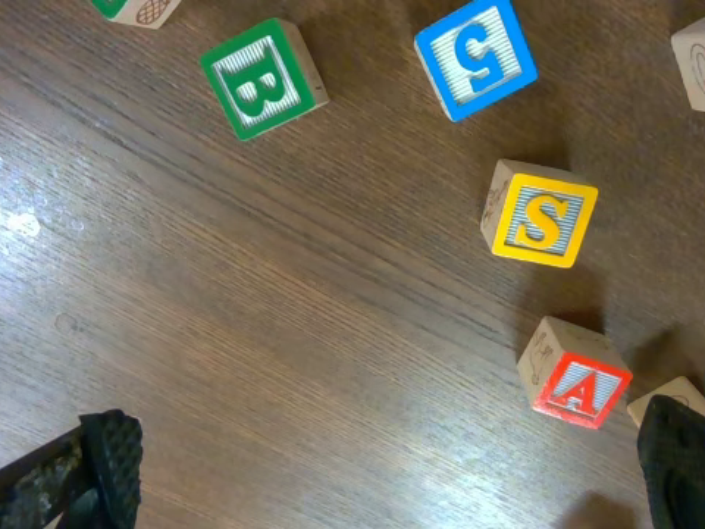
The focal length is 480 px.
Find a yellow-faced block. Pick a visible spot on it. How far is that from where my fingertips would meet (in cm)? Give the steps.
Where the fingertips would meet: at (370, 434), depth ~ 9.5 cm
Yellow-faced block: at (539, 203), depth ~ 16.3 cm
Ahead = object depth - fingertip depth = 16.3 - 9.5 = 6.8 cm
Right of the fingertips ~ 5.7 cm
Down from the fingertips ~ -5.5 cm
Distance = sqrt(ahead**2 + right**2 + down**2) = sqrt(6.8**2 + 5.7**2 + (-5.5)**2) = 10.4 cm
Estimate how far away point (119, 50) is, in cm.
18.3
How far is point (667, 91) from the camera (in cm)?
17.5
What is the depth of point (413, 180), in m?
0.19
